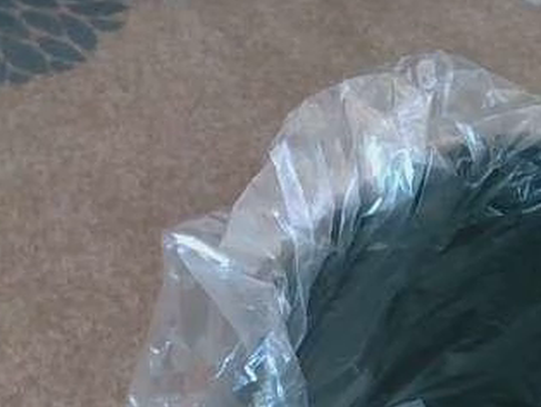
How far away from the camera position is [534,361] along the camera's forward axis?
0.865 feet

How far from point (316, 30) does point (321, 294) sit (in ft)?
2.05

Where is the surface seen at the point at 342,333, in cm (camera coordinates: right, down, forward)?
(2.3, 4.2, 21.8)

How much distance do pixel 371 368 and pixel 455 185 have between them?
69mm

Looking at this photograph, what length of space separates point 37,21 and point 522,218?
1.886ft

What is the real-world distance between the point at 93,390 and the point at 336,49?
0.48m

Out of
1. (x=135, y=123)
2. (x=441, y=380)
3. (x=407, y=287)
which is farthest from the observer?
(x=135, y=123)

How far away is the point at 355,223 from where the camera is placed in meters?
0.20

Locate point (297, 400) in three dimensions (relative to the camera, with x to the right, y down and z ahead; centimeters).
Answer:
(0.7, 4.9, 16.5)

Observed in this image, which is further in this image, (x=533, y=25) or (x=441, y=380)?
(x=533, y=25)

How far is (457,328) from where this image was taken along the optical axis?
0.828 ft

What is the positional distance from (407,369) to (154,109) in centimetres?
44.6

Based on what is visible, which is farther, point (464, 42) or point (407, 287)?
point (464, 42)

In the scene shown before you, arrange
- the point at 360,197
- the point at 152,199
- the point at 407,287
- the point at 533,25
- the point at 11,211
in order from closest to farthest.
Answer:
the point at 360,197 < the point at 407,287 < the point at 11,211 < the point at 152,199 < the point at 533,25

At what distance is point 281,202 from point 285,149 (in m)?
0.02

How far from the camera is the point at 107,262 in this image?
1.703ft

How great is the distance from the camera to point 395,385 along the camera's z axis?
25.1cm

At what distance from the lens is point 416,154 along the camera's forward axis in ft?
0.69

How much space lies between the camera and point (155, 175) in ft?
1.94

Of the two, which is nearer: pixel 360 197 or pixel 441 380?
pixel 360 197

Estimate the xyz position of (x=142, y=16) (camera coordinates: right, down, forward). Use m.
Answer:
(-0.135, -0.194, 0.725)

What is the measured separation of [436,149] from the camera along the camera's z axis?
0.697ft

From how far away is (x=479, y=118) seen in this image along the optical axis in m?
0.23
